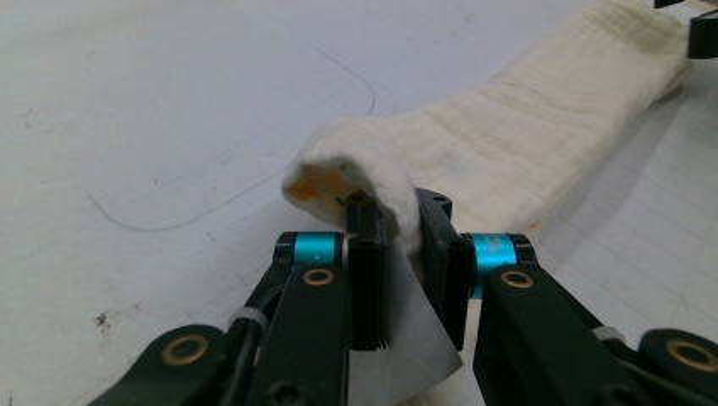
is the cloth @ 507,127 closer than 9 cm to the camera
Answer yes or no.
no

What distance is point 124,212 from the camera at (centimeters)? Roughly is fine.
around 15 cm

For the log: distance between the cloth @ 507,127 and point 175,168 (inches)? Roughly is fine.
around 6 in

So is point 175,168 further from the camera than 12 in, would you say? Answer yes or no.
no

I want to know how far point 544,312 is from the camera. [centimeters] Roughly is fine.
around 6 cm

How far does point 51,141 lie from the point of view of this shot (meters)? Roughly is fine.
around 0.16 m

